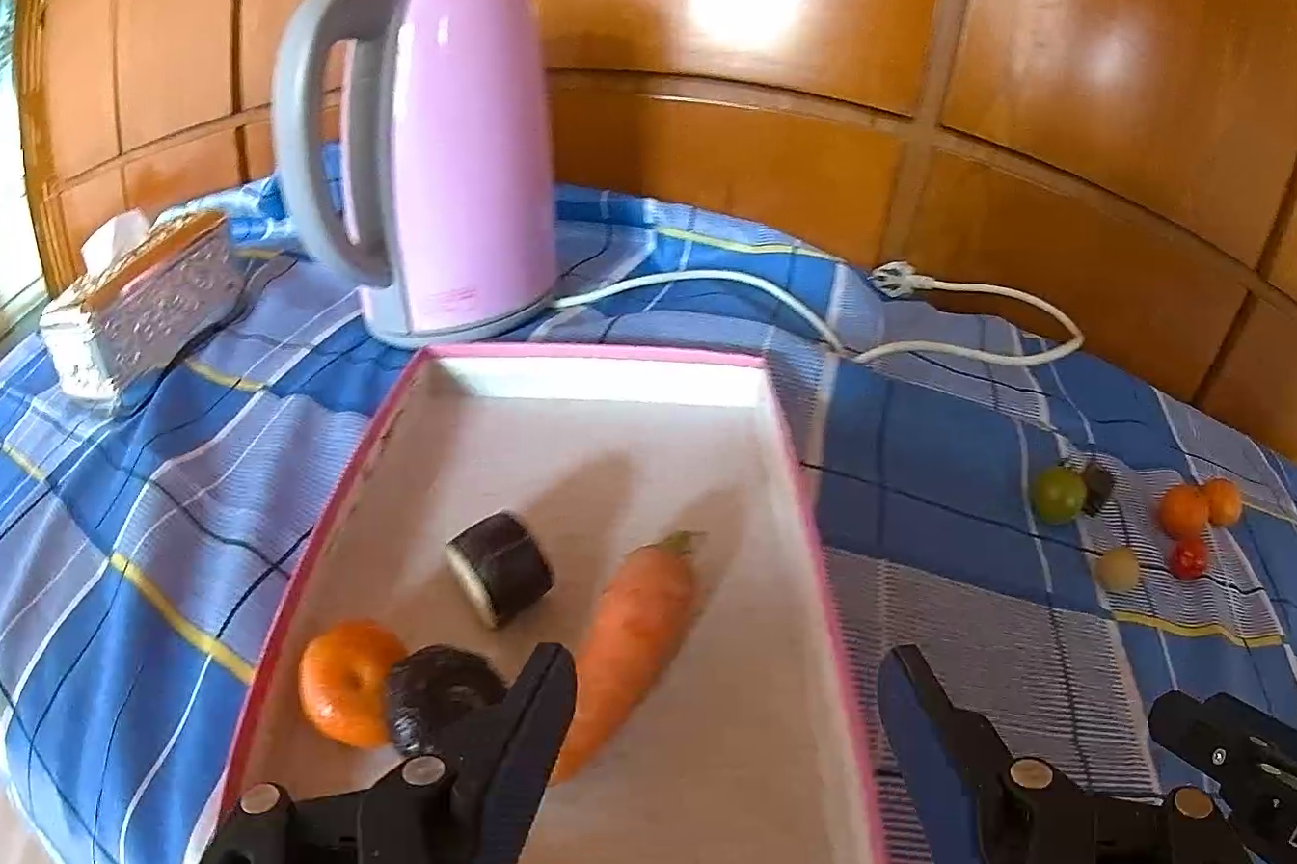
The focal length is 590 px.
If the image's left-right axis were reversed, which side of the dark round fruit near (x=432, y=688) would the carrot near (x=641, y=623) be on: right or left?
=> left
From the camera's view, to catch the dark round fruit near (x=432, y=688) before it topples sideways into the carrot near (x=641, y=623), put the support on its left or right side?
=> right
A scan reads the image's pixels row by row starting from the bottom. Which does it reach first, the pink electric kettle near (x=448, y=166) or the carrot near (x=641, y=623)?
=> the carrot
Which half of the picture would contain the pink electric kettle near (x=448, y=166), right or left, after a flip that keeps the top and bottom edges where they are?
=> right
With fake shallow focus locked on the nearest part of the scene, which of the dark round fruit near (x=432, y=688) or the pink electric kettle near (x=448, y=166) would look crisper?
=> the dark round fruit
